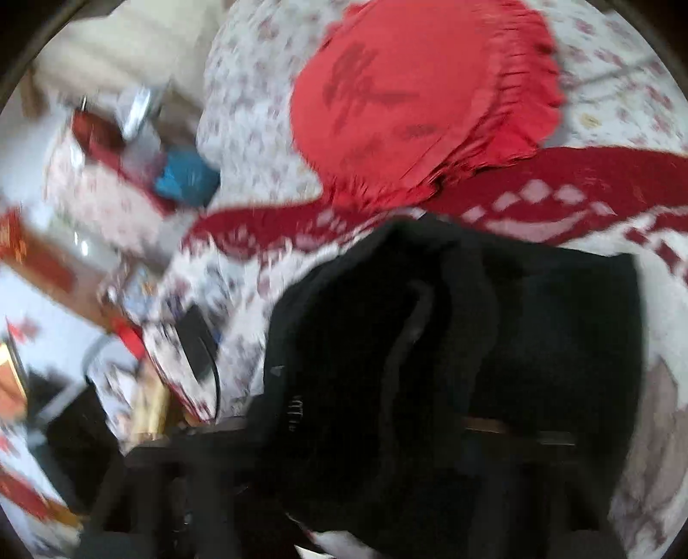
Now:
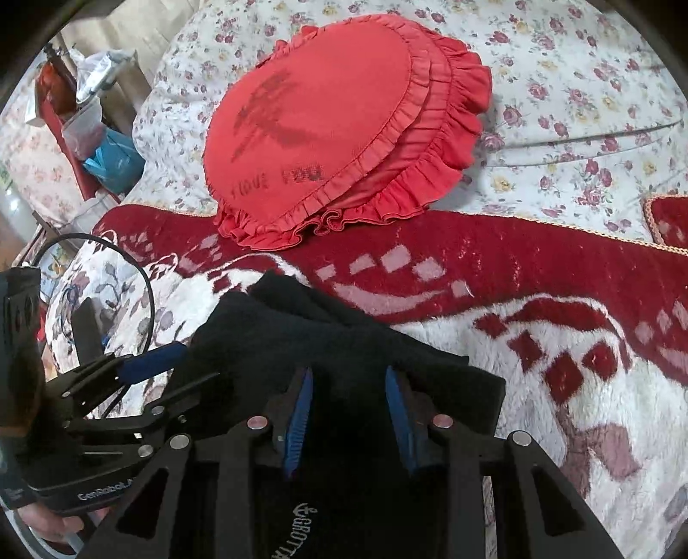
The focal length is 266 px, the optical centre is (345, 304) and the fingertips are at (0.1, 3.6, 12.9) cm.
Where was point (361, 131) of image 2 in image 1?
[460, 82]
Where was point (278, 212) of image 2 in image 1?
[401, 169]
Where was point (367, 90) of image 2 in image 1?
[451, 44]
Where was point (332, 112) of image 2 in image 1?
[426, 69]
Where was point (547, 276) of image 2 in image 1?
[658, 193]
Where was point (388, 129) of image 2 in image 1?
[485, 76]
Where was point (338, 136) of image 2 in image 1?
[440, 89]
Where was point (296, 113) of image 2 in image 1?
[388, 77]
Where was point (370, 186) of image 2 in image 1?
[485, 132]
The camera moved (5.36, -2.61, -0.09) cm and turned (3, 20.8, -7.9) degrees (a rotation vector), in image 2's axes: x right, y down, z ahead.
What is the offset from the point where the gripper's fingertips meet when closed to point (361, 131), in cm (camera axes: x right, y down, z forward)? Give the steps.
Match in image 1: (460, 82)
Lens distortion: too large to triangulate
Depth by eye ≈ 21.2 cm
Right of the camera ≈ 1.5 cm
Down from the camera ≈ -16.3 cm
Offset = (right, down, depth) − fingertips = (1.5, -16.3, 21.2) − (0.1, 3.6, 12.9) = (1.4, -19.9, 8.3) cm
Would the fingertips close on that exact spot? no
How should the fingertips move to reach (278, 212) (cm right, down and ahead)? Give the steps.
Match in image 1: (401, 169)
Lens distortion: too large to triangulate
Depth by eye ≈ 26.9 cm
Right of the camera ≈ -7.3 cm
Down from the camera ≈ -10.0 cm
Offset = (right, down, depth) − fingertips = (-7.3, -10.0, 26.9) − (0.1, 3.6, 12.9) = (-7.4, -13.6, 14.0) cm
Would the fingertips close on that exact spot? no
